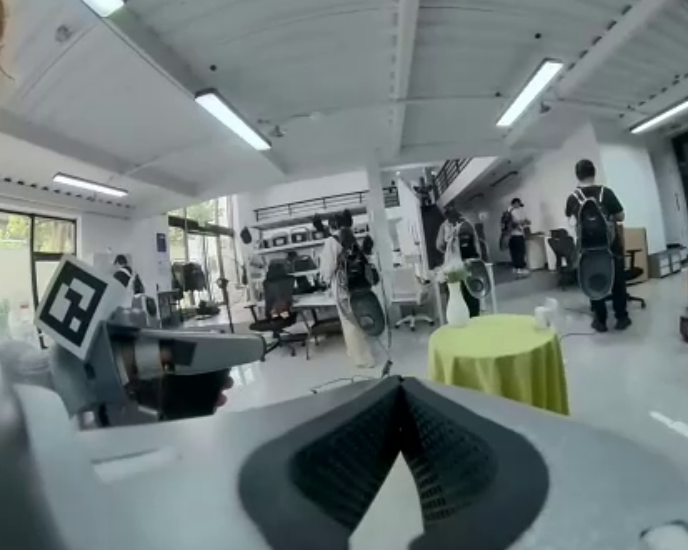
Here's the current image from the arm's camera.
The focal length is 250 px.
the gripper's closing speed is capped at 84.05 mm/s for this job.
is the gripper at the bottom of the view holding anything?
no, it doesn't look like it's holding anything.
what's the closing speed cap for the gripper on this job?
84.05 mm/s
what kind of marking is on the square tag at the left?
a black and white blocky marker pattern
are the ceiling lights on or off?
the ceiling lights are on.
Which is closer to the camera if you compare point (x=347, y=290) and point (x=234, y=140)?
point (x=347, y=290)
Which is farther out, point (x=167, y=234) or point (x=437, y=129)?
point (x=167, y=234)
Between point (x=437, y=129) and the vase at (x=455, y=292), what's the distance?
3.24 m
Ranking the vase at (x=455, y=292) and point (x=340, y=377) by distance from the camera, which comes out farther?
point (x=340, y=377)
